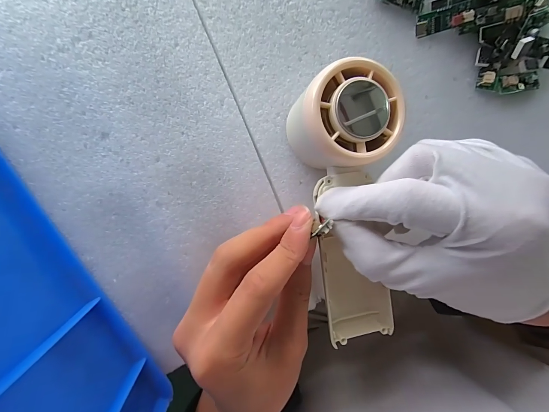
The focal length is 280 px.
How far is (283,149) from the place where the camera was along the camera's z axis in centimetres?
19.2

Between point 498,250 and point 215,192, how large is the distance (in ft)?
0.51

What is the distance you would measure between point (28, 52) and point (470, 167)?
25.0 cm

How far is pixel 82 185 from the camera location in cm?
17.8

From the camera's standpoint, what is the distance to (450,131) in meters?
0.21

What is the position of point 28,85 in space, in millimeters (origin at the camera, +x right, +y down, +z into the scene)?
(-148, -74, 170)

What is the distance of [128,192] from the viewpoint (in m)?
0.18

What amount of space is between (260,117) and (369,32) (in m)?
0.10

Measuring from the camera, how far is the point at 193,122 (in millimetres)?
183

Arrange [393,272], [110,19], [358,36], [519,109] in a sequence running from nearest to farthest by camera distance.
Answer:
1. [393,272]
2. [110,19]
3. [358,36]
4. [519,109]

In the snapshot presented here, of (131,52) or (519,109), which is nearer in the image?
(131,52)

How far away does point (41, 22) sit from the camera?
0.17 m

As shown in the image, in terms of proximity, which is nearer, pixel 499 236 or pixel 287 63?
pixel 499 236

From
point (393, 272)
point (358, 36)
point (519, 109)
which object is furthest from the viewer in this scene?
point (519, 109)

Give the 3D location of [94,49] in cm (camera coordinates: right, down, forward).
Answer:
(-11.1, -9.7, 17.1)

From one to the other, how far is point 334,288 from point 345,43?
0.548 ft

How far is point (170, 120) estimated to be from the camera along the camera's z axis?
0.593 ft

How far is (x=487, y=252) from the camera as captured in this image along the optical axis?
0.387ft

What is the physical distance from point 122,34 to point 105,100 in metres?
0.04

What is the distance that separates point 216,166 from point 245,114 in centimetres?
4.0

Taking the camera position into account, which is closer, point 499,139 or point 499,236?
point 499,236

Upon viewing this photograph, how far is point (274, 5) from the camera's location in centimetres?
18.1

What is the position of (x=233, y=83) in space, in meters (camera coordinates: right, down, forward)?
(-0.027, -0.081, 0.182)
